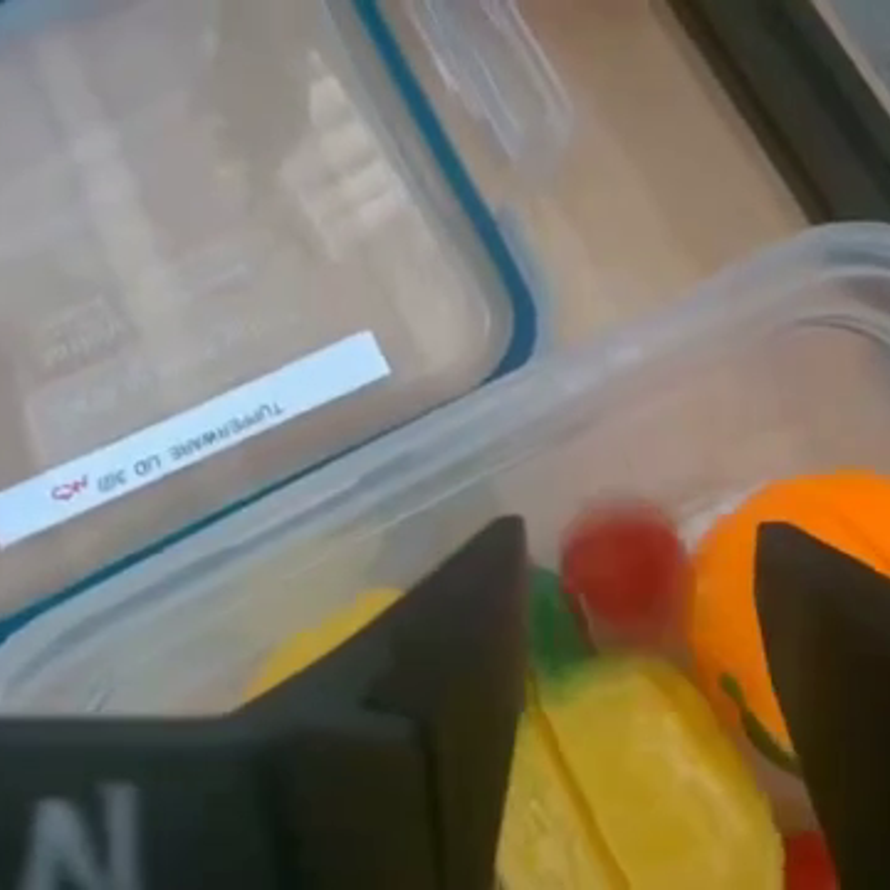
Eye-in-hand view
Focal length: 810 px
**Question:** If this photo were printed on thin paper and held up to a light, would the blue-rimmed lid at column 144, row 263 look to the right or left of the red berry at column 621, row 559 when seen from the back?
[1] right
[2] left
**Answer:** 1

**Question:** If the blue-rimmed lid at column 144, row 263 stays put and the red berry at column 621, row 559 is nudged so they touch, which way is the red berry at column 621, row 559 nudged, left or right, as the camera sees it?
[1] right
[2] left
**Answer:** 2

